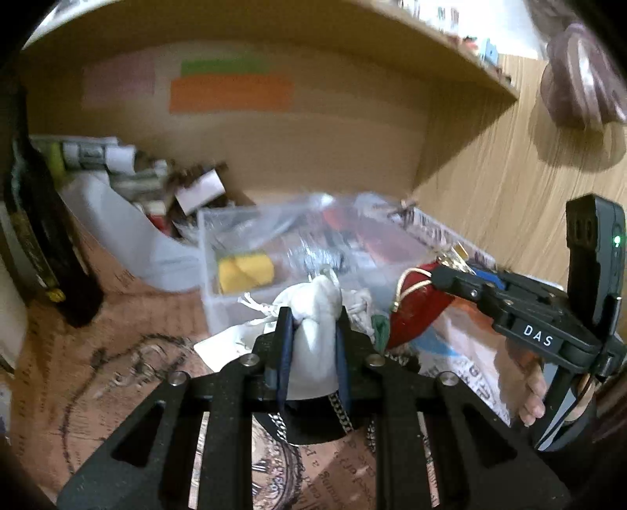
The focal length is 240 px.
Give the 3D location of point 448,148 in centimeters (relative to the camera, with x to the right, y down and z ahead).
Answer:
(28.3, -22.2, 41.6)

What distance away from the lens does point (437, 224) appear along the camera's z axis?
48.1 cm

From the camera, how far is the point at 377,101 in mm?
391

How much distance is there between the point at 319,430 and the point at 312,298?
0.347ft

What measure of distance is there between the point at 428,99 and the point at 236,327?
1.848ft

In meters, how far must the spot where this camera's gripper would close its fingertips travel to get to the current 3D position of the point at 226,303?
0.073

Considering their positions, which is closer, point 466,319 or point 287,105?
point 466,319

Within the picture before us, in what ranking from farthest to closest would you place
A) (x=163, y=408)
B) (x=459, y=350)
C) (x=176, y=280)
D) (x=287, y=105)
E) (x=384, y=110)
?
(x=384, y=110)
(x=287, y=105)
(x=176, y=280)
(x=459, y=350)
(x=163, y=408)

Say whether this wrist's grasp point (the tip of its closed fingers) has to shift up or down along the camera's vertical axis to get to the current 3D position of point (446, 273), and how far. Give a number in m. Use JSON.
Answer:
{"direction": "up", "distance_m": 0.020}

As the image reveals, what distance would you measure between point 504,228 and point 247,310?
42.5cm

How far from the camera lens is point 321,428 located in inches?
5.49

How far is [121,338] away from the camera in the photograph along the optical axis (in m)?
0.184

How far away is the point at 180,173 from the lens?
32.7 cm

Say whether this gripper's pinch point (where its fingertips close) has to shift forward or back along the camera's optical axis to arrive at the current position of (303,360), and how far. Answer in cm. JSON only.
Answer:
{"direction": "back", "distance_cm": 2.0}

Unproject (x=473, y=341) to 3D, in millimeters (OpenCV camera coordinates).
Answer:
(199, 109, 236)

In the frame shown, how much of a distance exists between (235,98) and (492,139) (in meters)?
0.453

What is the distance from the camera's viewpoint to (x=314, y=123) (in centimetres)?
38.9

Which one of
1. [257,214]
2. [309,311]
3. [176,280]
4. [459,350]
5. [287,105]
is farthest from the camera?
[287,105]

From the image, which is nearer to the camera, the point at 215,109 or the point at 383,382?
the point at 383,382

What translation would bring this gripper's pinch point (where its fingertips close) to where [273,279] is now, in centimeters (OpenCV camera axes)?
(-4.8, -0.3, 15.4)

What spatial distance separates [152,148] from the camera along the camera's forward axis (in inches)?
12.07

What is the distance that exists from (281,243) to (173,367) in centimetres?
24.6

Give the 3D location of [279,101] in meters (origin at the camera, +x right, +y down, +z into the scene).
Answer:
(-0.057, -0.256, 0.344)

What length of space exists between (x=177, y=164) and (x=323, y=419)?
41.2cm

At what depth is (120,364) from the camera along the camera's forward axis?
0.523ft

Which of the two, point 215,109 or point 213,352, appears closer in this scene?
point 213,352

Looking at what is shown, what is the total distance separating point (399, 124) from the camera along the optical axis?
1.431 ft
